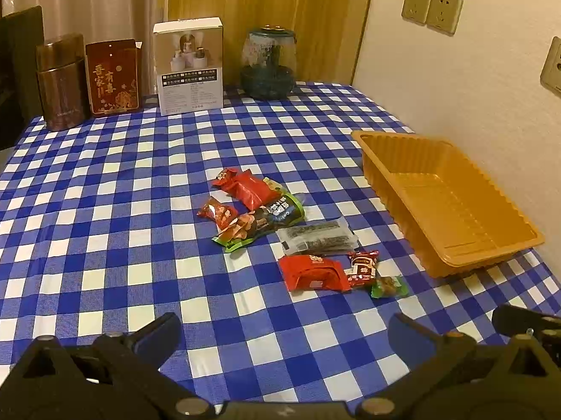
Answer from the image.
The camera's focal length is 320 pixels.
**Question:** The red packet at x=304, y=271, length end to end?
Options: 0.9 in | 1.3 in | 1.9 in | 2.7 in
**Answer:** 2.7 in

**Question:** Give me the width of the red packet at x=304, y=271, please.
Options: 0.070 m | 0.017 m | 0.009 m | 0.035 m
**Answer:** 0.035 m

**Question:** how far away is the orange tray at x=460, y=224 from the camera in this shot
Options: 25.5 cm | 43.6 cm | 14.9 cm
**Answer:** 43.6 cm

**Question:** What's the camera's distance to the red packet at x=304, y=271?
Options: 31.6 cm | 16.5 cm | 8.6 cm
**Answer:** 31.6 cm

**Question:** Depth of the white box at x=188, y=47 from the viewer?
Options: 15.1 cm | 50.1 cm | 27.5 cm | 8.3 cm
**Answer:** 50.1 cm

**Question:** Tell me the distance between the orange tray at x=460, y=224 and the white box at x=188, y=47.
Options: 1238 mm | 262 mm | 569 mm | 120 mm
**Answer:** 569 mm

